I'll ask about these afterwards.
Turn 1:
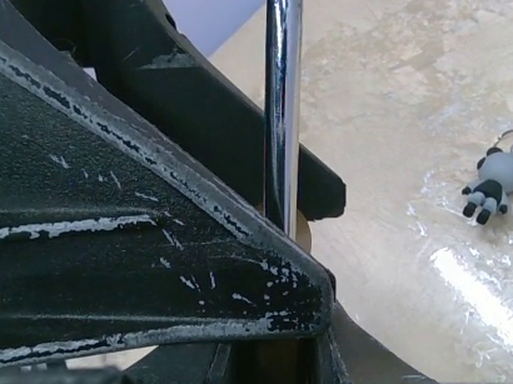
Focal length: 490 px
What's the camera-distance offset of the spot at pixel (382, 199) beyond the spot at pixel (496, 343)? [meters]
About 0.086 m.
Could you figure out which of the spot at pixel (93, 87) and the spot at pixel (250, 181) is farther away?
The spot at pixel (250, 181).
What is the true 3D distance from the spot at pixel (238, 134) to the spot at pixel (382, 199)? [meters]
About 0.233 m.
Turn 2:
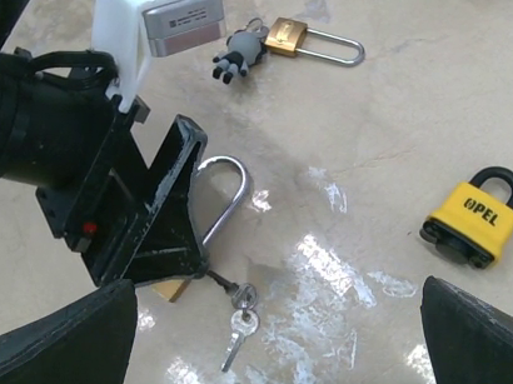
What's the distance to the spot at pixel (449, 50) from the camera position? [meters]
About 0.375 m.
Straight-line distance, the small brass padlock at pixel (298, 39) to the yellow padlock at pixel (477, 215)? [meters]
About 0.204 m.
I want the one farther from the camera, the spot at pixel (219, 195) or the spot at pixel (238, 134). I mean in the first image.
The spot at pixel (238, 134).
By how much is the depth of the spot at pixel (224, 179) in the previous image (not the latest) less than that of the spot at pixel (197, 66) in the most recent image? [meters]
0.282 m.
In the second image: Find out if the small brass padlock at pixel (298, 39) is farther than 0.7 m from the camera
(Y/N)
N.
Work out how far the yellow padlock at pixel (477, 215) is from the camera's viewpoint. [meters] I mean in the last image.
About 0.291 m.
